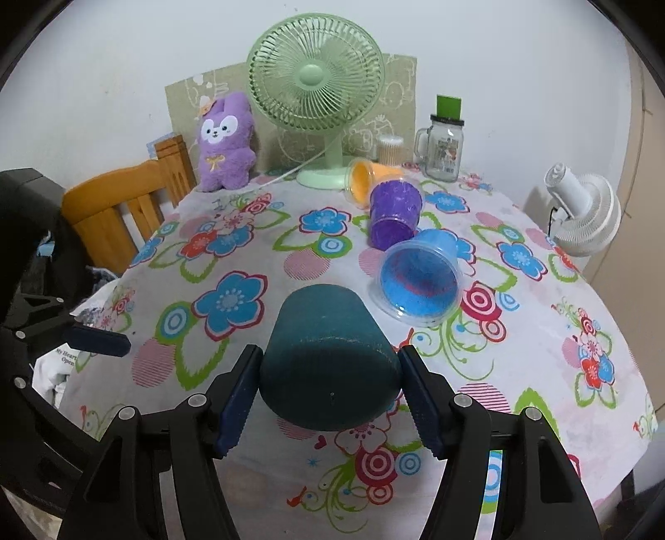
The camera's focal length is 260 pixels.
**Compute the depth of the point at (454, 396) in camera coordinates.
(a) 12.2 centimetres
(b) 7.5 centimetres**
b

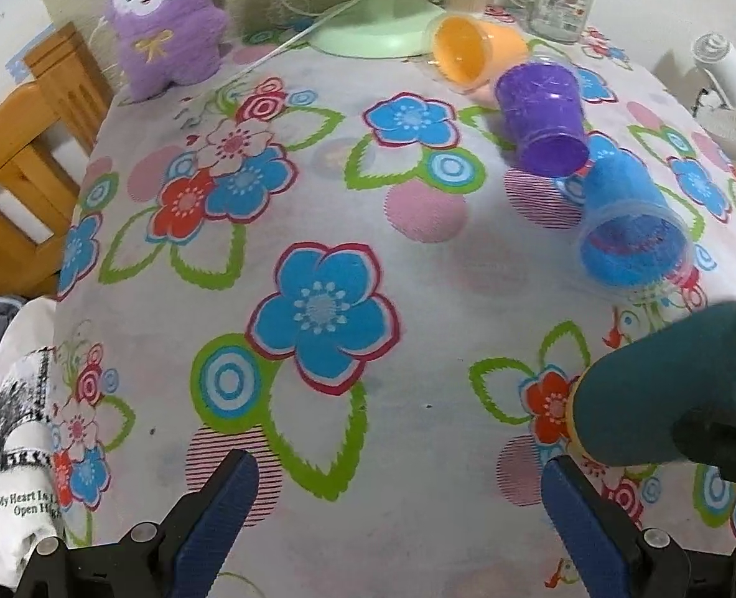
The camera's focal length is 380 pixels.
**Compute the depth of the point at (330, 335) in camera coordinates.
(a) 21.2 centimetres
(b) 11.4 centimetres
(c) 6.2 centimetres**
a

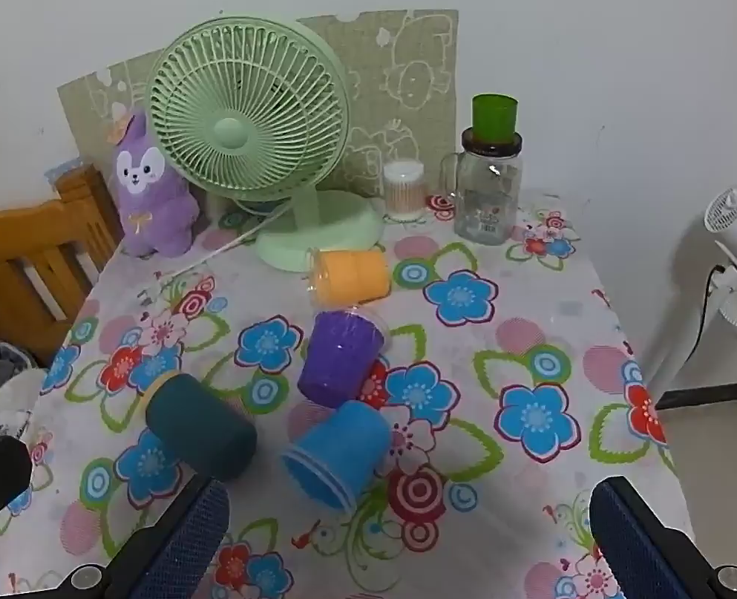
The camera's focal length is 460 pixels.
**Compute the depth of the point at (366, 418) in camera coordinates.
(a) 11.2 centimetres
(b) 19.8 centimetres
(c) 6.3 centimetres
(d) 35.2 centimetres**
d

